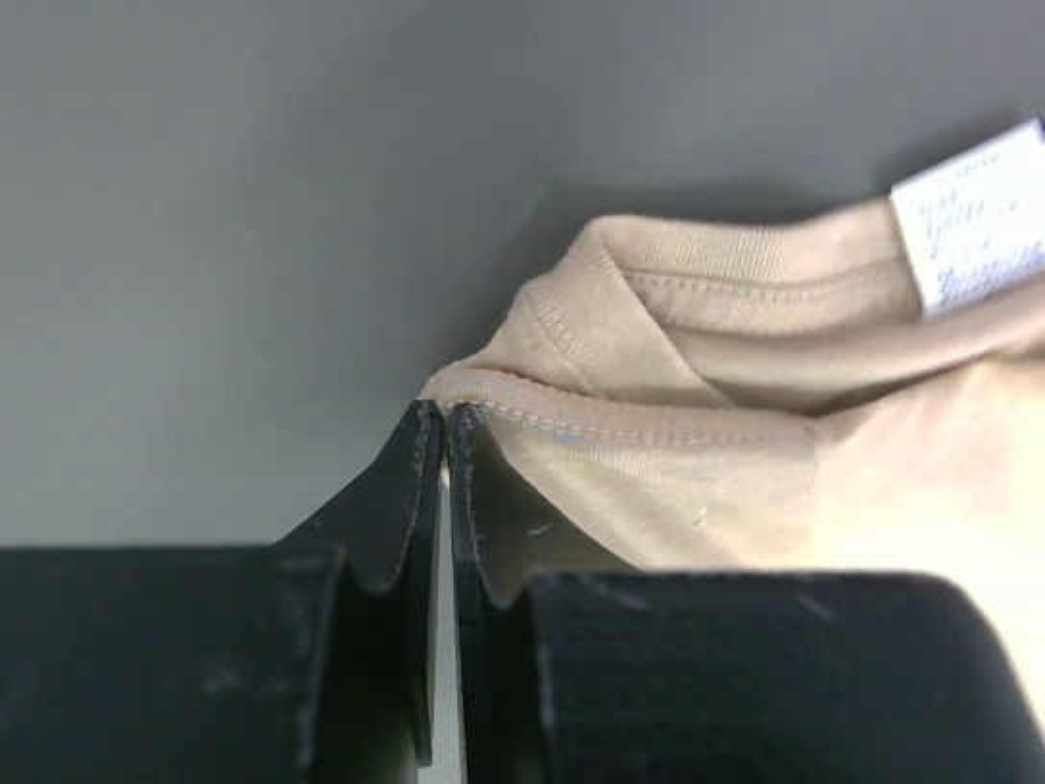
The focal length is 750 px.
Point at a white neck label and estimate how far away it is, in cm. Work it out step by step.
Pixel: (976, 243)
Opposite edges: (955, 158), (1012, 286)
Size in pixels = √((1012 − 955)² + (286 − 158)²) = 140 px
Real size ≈ 2.7 cm
Distance = focal length × real size ÷ size in pixels = 750 × 2.7 ÷ 140 = 14.5 cm
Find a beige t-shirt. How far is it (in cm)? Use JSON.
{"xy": [738, 419], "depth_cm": 14.2}
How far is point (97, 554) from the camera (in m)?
0.04
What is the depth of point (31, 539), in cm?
16.4
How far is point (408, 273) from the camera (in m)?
0.15
